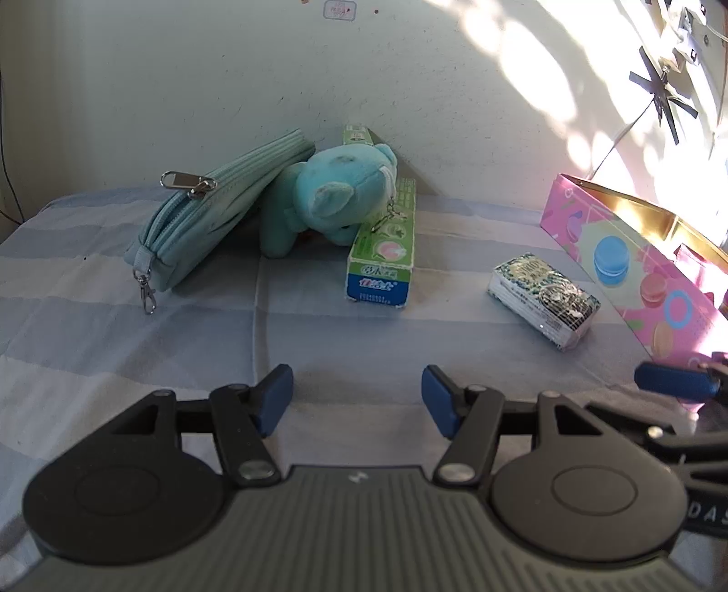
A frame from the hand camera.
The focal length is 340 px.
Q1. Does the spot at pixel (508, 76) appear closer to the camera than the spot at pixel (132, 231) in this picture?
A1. No

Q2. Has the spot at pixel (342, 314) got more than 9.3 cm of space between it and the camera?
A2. Yes

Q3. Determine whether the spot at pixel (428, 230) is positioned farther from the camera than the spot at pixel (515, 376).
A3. Yes

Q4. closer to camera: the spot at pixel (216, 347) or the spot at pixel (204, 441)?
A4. The spot at pixel (204, 441)

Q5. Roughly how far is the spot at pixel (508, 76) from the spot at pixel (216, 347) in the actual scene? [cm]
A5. 41.9 cm

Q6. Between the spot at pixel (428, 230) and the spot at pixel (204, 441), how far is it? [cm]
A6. 26.4 cm

